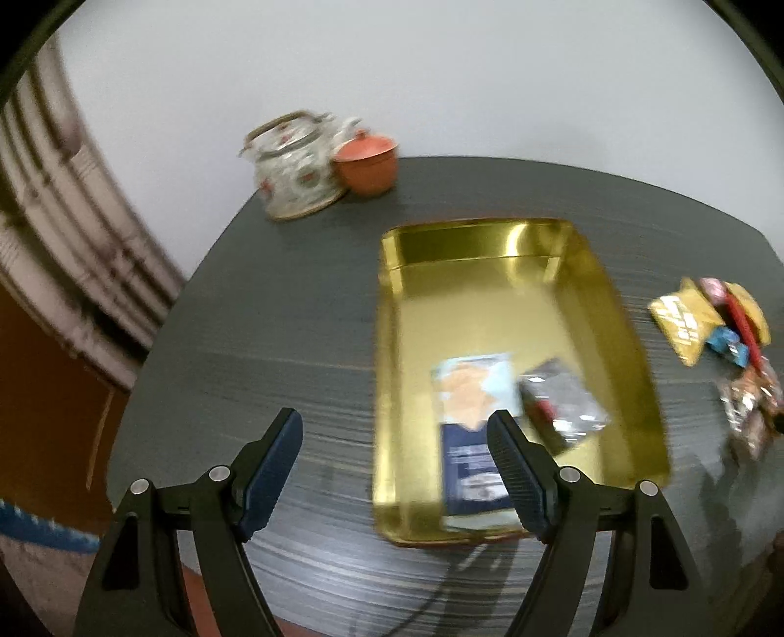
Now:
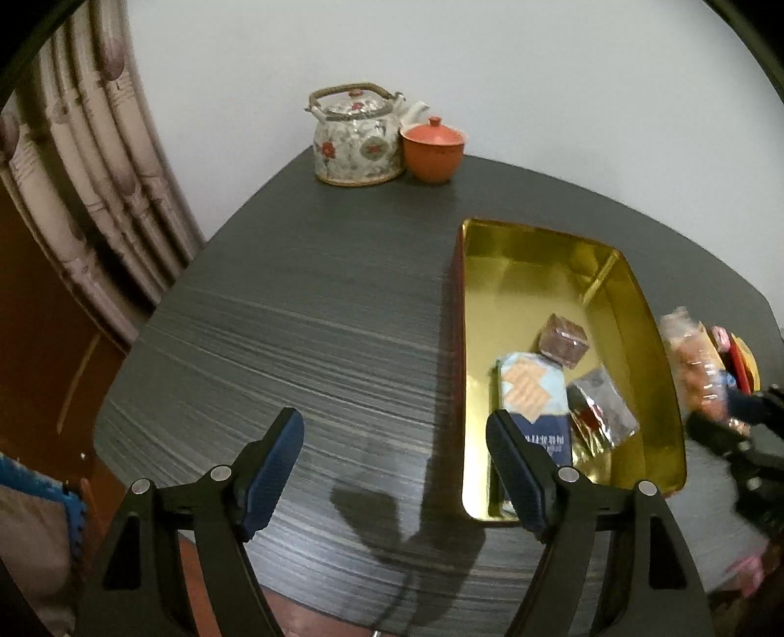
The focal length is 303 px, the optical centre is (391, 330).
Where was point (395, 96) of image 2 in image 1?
[322, 118]
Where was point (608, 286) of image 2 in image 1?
[569, 262]
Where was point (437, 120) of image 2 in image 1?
[365, 132]
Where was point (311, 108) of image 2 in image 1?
[243, 152]
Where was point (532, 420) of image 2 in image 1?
[472, 428]
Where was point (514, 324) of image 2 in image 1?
[460, 326]
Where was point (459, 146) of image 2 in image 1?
[389, 152]
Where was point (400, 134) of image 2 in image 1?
[331, 155]
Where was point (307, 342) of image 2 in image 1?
[267, 380]
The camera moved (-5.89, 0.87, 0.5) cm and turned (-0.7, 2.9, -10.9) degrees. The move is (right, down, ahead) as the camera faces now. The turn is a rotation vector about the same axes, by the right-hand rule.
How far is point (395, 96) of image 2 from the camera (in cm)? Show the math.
Same point in image 1: (322, 118)
Lens distortion: too large to triangulate
Depth ~ 32.3 cm
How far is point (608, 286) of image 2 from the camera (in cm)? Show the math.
Same point in image 1: (569, 262)
Lens distortion: too large to triangulate
Depth ~ 25.2 cm
